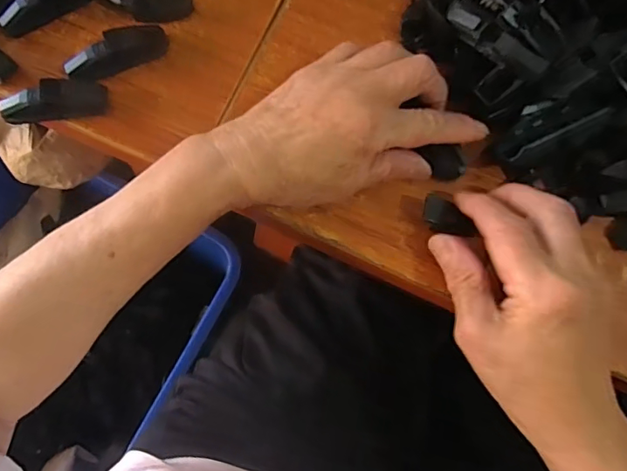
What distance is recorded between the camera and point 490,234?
0.317 m

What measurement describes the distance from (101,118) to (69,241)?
0.351 feet

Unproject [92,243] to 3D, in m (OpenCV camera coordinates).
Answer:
(-0.128, 0.004, 0.287)

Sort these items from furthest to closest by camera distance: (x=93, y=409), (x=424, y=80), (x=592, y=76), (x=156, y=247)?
(x=93, y=409) > (x=592, y=76) > (x=424, y=80) > (x=156, y=247)

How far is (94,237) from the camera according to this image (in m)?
0.288

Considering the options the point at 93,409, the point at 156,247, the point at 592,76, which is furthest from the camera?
the point at 93,409

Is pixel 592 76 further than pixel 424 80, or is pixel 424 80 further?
pixel 592 76

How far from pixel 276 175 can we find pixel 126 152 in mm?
115

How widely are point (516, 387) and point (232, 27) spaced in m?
0.293

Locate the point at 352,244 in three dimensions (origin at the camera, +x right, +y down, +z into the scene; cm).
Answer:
(2.2, 0.5, 35.1)

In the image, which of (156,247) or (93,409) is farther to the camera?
(93,409)

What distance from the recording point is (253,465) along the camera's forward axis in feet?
1.243

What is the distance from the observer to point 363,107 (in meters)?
0.307

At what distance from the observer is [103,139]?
1.123ft

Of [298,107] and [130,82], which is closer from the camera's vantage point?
[298,107]

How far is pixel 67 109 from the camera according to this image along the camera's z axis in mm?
338

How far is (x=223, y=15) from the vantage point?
378 millimetres

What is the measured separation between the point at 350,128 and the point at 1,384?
0.243 metres

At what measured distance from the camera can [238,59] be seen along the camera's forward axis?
37.1 cm

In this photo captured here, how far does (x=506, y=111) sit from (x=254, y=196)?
180mm

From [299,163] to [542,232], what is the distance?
5.45 inches

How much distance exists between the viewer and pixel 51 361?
293 mm

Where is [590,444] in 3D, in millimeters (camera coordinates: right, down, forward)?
(135, 103, 298)
